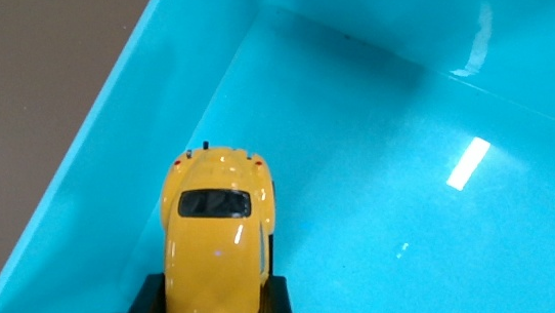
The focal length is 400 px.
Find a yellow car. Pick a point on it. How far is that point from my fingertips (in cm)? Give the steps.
Where the fingertips would meet: pixel (218, 299), depth ~ 16.4 cm
Yellow car: pixel (217, 209), depth ~ 13.9 cm
Forward = object depth - fingertip depth = 13.9 - 16.4 = -2.5 cm
Right of the fingertips ~ 0.1 cm
Down from the fingertips ~ -4.0 cm
Distance = sqrt(forward**2 + right**2 + down**2) = sqrt((-2.5)**2 + 0.1**2 + (-4.0)**2) = 4.7 cm
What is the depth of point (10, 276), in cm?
16.3
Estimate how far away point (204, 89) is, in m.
0.25
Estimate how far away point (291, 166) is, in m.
0.25
